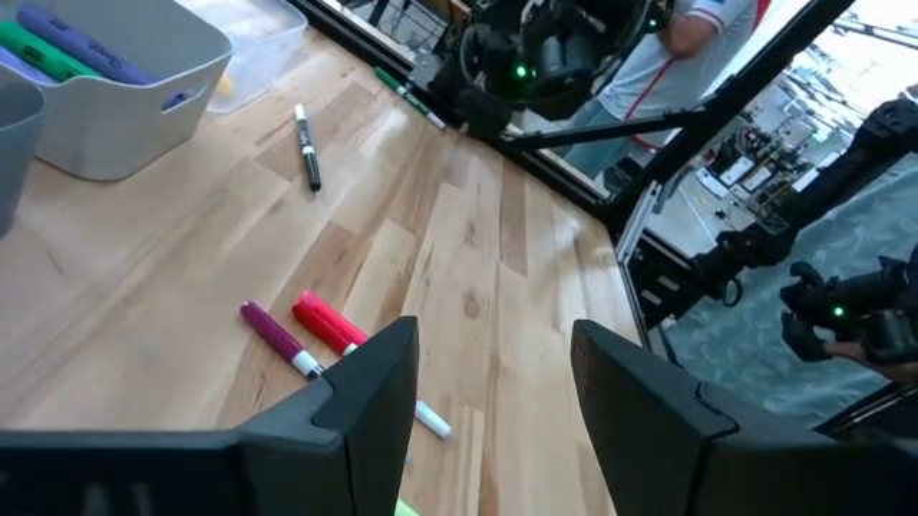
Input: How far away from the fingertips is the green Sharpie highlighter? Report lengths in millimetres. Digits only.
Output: 430
